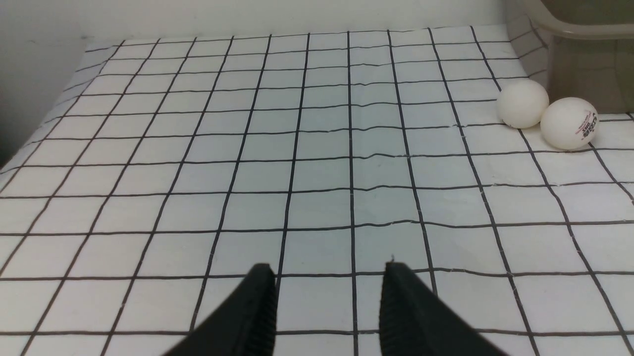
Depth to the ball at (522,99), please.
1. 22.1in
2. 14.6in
2.

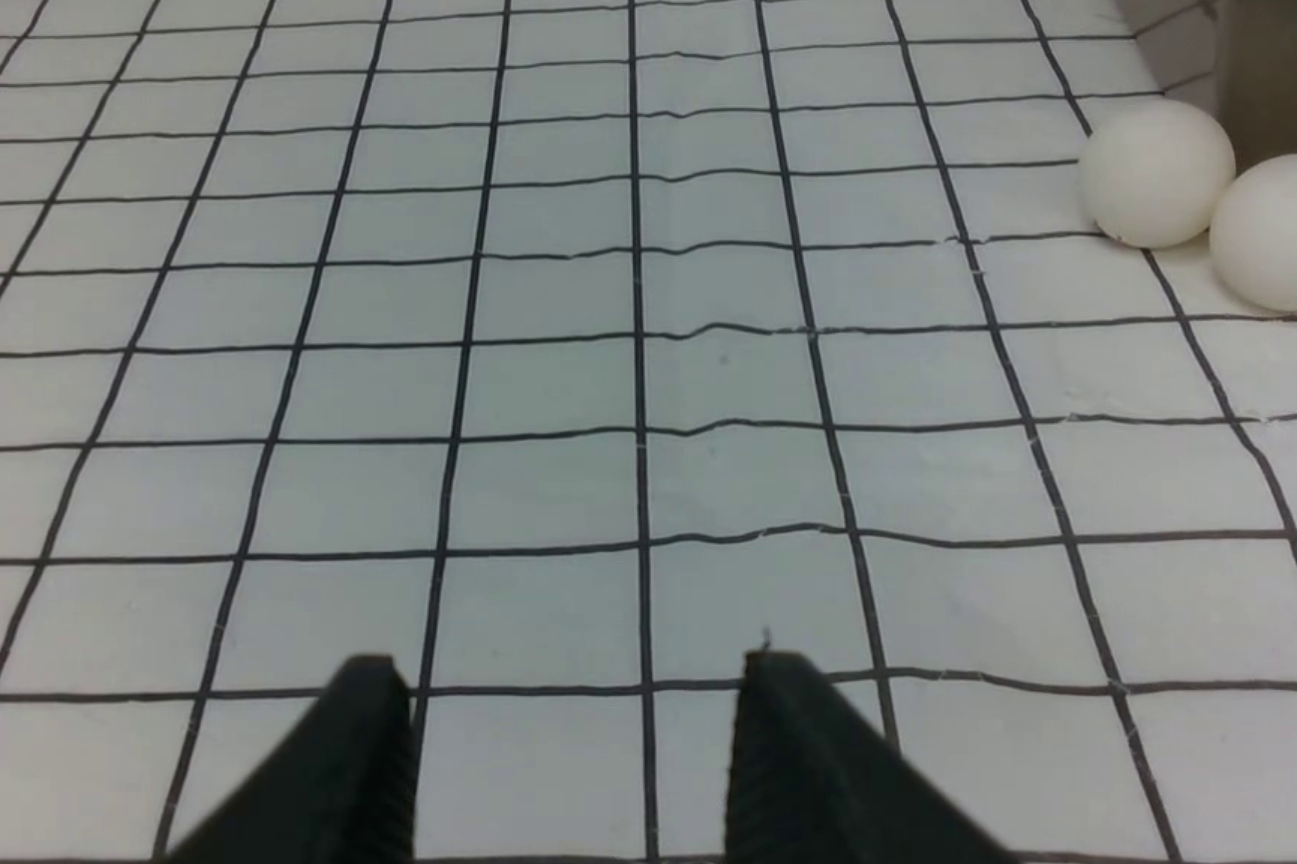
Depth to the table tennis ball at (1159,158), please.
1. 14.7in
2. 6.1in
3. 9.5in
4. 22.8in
1.

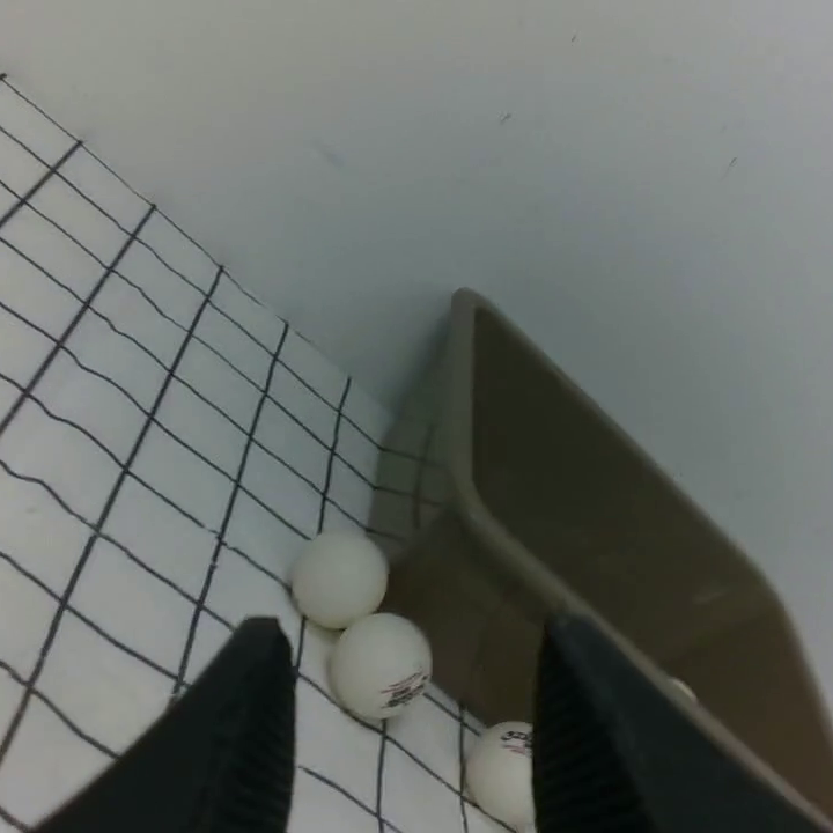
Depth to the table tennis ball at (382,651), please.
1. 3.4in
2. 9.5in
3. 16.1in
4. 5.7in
3.

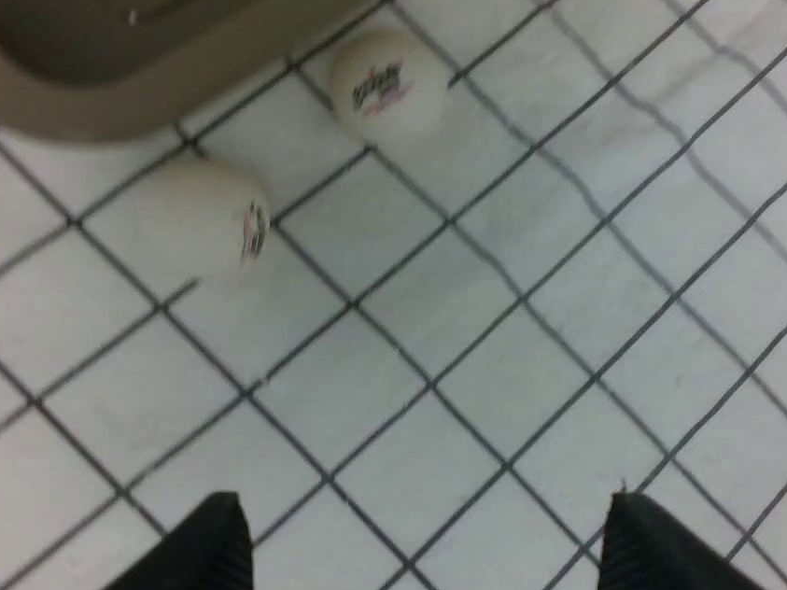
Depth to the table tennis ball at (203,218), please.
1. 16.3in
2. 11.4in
2.

